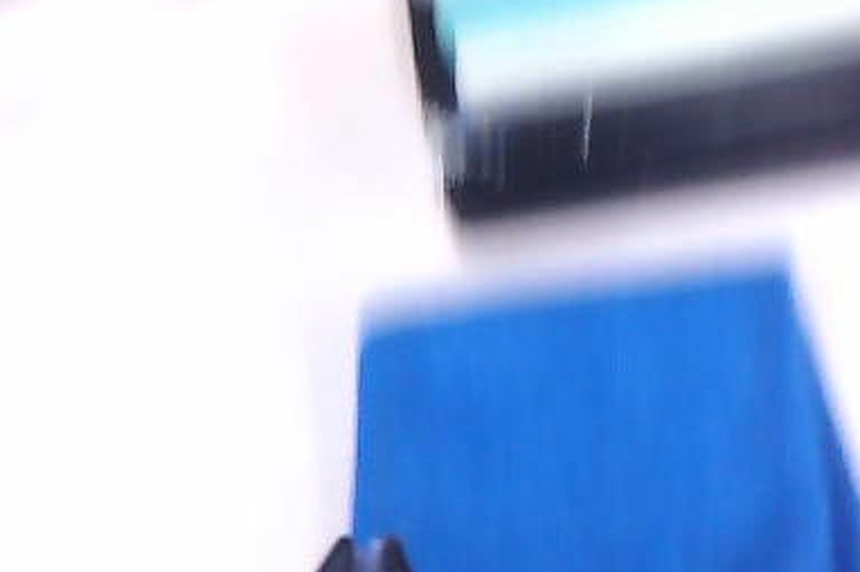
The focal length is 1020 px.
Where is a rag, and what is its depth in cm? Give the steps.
Position in the image: (595, 496)
Opposite edges: (354, 531), (851, 479)
Size in pixels = √((851 − 354)² + (531 − 479)²) = 500 px
True size ≈ 16.6 cm
Depth = focal length × true size ÷ size in pixels = 1020 × 16.6 ÷ 500 = 33.9 cm
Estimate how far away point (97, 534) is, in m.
0.391
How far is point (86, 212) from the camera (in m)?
0.449
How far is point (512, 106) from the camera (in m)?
0.358
